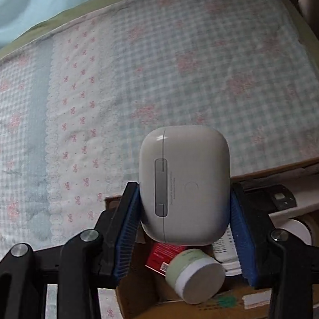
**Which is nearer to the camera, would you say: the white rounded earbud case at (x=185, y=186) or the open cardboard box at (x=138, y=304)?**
The white rounded earbud case is nearer.

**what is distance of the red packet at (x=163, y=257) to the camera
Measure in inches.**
11.5 in.

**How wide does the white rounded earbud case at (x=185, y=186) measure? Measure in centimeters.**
Probably around 4.1 cm.

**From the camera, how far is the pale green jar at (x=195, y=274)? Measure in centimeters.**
Somewhere near 25.1 cm.

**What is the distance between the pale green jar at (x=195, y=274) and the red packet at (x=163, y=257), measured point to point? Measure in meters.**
Around 0.059 m, point to point.

